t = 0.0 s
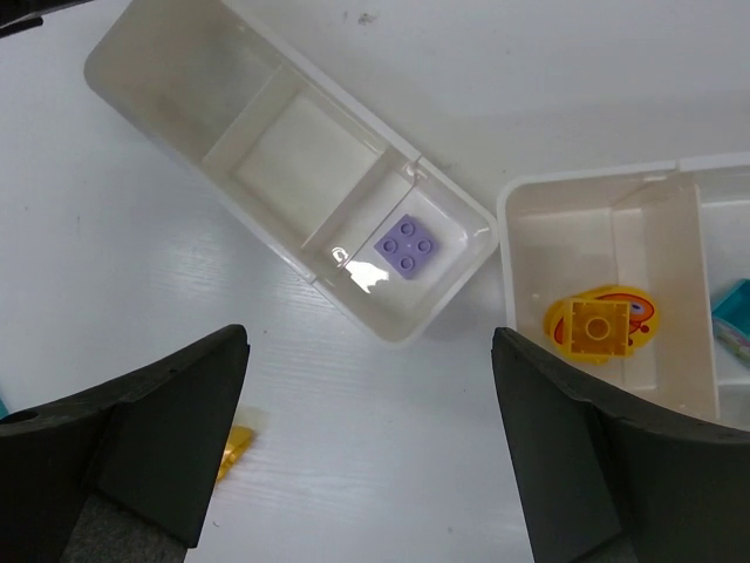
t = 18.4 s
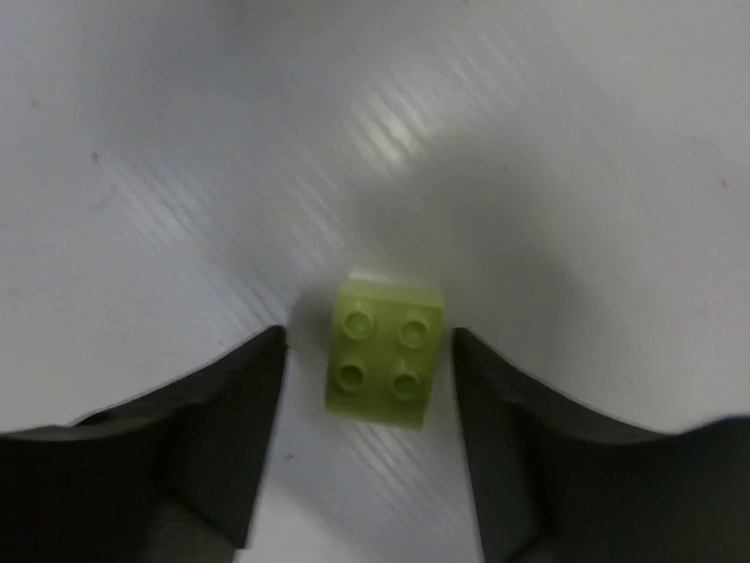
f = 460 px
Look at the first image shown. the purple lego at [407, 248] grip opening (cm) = 3.4
